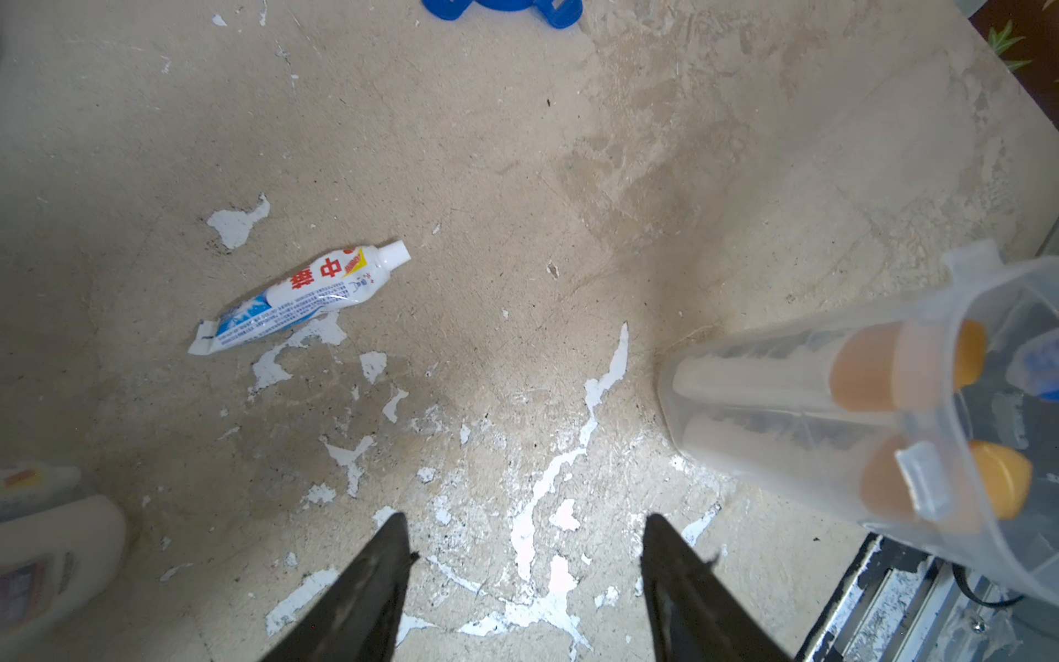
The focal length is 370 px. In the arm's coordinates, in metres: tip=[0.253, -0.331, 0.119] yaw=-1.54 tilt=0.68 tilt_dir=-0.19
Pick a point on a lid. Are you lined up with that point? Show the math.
Lid: pixel (395, 256)
Spot straight below the gripper: (491, 468)
Error right in the picture ≈ -0.054 m
Error up in the picture ≈ 0.103 m
Picture right, in the arm's axes = (cos(yaw), sin(yaw)) = (cos(-1.54), sin(-1.54)) = (0.031, -1.000)
Picture up, in the arm's axes = (-sin(yaw), cos(yaw)) = (1.000, 0.031)
Move = error right * picture right + error up * picture up = -0.054 * (0.031, -1.000) + 0.103 * (1.000, 0.031) = (0.101, 0.057) m
Goal = tip + move = (0.253, -0.331) + (0.101, 0.057) = (0.354, -0.274) m
Distance to move = sqrt(0.101^2 + 0.057^2) = 0.116 m
Lined up (within 0.02 m)? 0.116 >= 0.02, so no
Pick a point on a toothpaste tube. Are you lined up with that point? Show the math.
Toothpaste tube: pixel (340, 281)
Spot straight below the gripper: (491, 468)
Error right in the picture ≈ -0.079 m
Error up in the picture ≈ 0.088 m
Picture right, in the arm's axes = (cos(yaw), sin(yaw)) = (cos(-1.54), sin(-1.54)) = (0.031, -1.000)
Picture up, in the arm's axes = (-sin(yaw), cos(yaw)) = (1.000, 0.031)
Move = error right * picture right + error up * picture up = -0.079 * (0.031, -1.000) + 0.088 * (1.000, 0.031) = (0.086, 0.082) m
Goal = tip + move = (0.253, -0.331) + (0.086, 0.082) = (0.339, -0.249) m
Distance to move = sqrt(0.086^2 + 0.082^2) = 0.119 m
Lined up (within 0.02 m)? 0.119 >= 0.02, so no
